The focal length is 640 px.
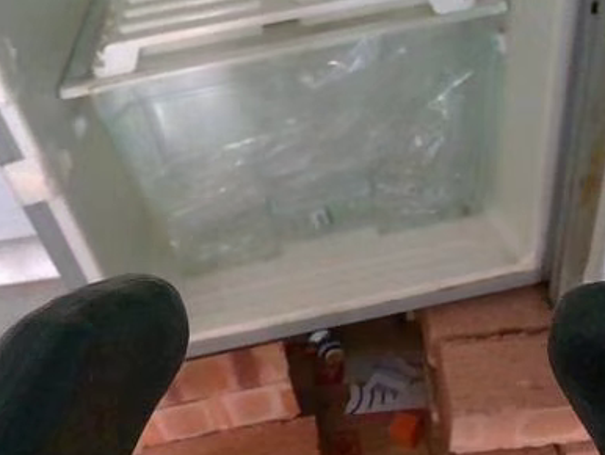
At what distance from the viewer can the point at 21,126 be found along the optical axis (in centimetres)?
44.1

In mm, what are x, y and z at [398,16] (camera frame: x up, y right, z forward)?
(165, 76, 512)

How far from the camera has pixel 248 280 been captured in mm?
641

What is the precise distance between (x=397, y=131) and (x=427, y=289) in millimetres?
150

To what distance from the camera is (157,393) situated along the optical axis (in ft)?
0.322

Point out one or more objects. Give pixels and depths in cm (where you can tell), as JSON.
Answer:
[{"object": "bricks", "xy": [232, 429], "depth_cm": 70.4}, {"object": "clear drawer", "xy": [303, 149]}]

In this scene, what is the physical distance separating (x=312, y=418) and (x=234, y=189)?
0.902ft

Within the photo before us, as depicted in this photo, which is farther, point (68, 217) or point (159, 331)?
point (68, 217)

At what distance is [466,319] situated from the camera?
617 mm

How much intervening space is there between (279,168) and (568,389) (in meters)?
0.523

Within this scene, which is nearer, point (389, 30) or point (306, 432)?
point (389, 30)

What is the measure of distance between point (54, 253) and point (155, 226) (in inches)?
5.36

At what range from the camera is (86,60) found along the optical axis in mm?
520

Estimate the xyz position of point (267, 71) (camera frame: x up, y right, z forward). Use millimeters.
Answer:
(129, -29, 544)

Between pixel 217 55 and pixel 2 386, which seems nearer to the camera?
pixel 2 386

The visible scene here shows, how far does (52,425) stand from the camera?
6.3cm

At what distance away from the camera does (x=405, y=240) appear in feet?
2.121

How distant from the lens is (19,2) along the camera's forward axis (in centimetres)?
47.1
